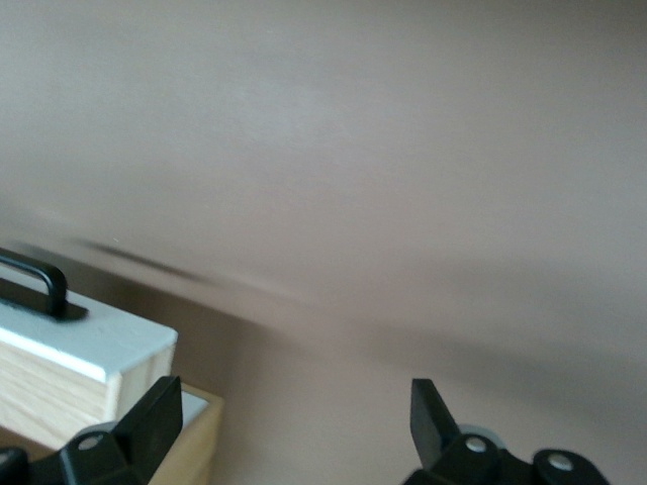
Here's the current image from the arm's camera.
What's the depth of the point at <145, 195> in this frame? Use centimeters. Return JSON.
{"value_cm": 44.2}
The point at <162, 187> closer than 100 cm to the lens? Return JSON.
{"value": true}
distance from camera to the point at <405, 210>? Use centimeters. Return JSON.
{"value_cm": 37.8}
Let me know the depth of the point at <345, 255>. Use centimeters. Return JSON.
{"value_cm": 39.9}
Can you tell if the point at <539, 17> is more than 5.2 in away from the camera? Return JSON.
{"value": true}
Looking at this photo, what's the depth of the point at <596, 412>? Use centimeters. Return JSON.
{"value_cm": 36.4}
